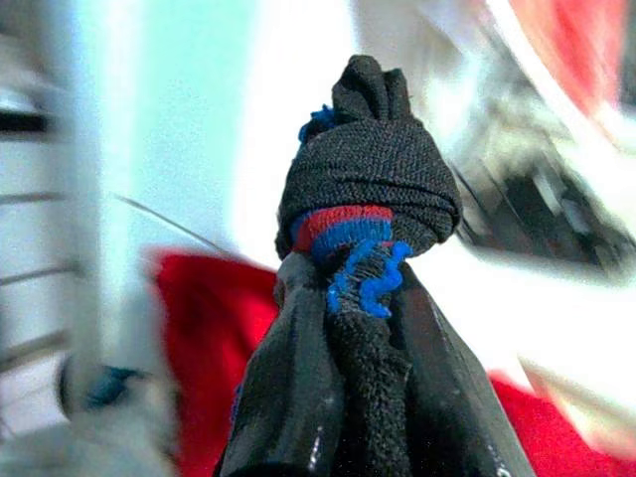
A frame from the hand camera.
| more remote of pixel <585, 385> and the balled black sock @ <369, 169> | Pixel <585, 385> |
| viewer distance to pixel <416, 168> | 9 cm |
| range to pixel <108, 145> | 28 cm |
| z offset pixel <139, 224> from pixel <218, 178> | 4 cm |
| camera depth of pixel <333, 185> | 8 cm |
